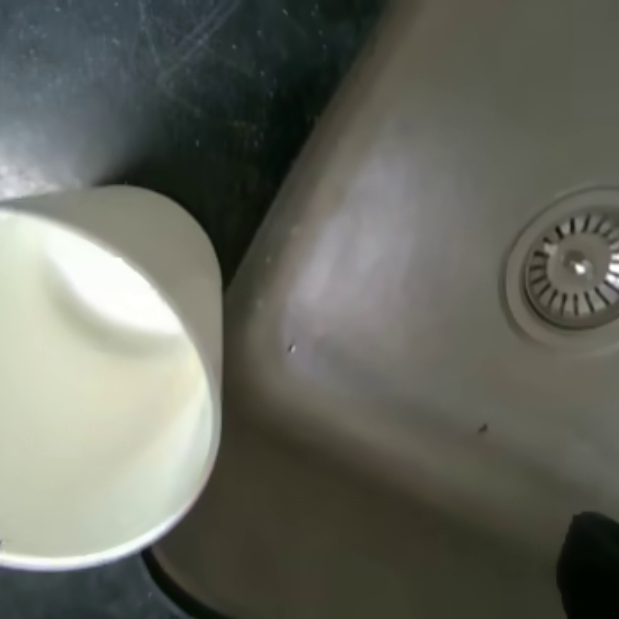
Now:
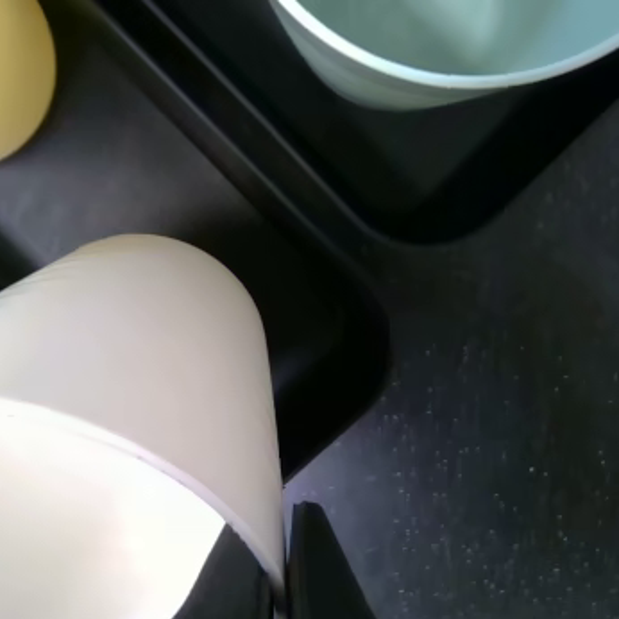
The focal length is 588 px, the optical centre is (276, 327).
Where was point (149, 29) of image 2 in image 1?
out of view
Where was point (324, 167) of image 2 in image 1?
out of view
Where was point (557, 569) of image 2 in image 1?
out of view
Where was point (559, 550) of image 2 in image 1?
out of view
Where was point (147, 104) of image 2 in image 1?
out of view
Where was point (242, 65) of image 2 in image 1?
out of view
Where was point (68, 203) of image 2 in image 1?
out of view
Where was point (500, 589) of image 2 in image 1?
out of view
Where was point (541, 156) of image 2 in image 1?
out of view
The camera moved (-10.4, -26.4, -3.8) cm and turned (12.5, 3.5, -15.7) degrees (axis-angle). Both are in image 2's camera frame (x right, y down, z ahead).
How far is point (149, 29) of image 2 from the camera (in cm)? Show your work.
Match in image 1: out of view, so can't triangulate
Depth by eye ≈ 15.0 cm
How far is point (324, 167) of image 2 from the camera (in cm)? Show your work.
Match in image 1: out of view, so can't triangulate
Depth by eye ≈ 15.7 cm
